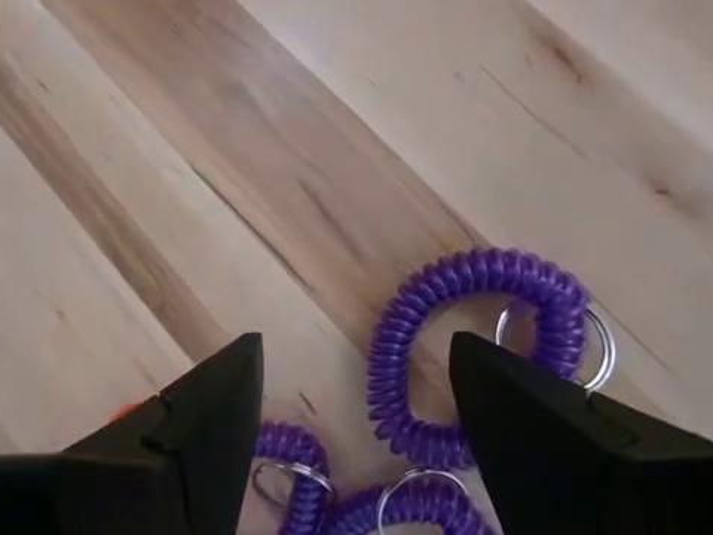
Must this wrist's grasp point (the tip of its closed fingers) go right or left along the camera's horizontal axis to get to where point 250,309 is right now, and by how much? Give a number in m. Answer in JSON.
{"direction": "left", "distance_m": 0.033}

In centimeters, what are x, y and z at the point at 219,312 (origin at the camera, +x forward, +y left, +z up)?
(14.5, 4.2, -1.4)

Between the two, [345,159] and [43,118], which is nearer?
[345,159]

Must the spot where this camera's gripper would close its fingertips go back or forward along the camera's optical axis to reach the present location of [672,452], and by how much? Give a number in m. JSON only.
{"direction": "back", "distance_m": 0.050}

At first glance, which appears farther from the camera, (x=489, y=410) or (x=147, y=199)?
(x=147, y=199)

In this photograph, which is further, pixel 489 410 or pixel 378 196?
pixel 378 196

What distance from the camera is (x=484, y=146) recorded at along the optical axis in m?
0.117

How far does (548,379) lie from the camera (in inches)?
3.22

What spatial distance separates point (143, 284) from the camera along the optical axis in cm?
15.1

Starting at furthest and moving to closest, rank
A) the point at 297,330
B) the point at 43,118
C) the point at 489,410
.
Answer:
the point at 43,118 > the point at 297,330 > the point at 489,410

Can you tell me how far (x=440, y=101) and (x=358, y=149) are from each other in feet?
0.075

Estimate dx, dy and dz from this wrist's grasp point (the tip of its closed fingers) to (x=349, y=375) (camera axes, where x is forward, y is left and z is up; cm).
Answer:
(2.4, 0.3, -1.1)

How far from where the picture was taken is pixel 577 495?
6.6 centimetres

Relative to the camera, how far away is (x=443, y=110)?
11.9 cm

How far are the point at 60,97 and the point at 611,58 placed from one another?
0.163 meters

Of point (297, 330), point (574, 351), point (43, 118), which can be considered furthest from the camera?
point (43, 118)

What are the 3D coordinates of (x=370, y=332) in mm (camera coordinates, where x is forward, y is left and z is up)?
(130, -4, -17)

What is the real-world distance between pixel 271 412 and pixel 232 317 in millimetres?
31

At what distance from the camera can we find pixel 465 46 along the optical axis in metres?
0.116

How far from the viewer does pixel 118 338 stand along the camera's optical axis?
6.11 inches

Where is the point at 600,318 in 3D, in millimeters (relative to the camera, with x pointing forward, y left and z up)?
(113, -55, -12)

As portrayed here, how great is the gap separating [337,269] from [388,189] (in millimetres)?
25

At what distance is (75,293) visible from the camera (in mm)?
160

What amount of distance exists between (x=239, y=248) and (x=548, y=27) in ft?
0.313

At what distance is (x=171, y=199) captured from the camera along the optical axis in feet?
0.476

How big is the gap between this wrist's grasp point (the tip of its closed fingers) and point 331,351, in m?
0.027
